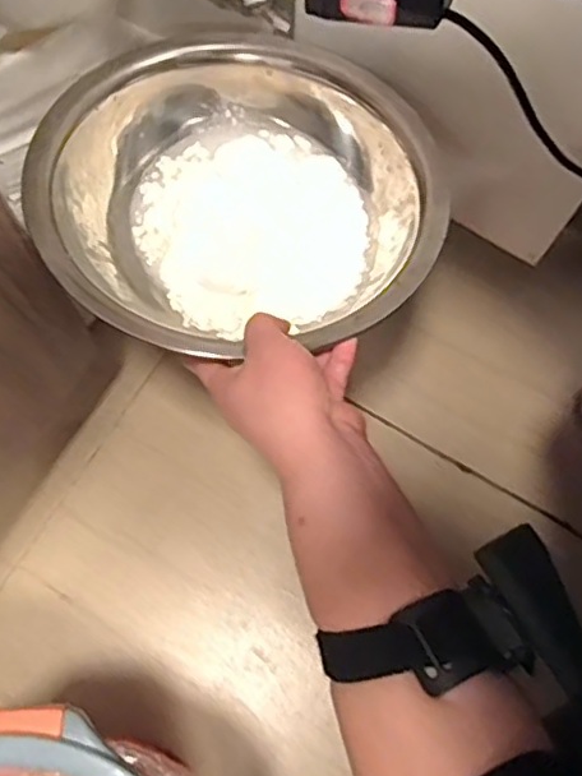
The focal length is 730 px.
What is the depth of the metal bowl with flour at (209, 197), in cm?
51.8
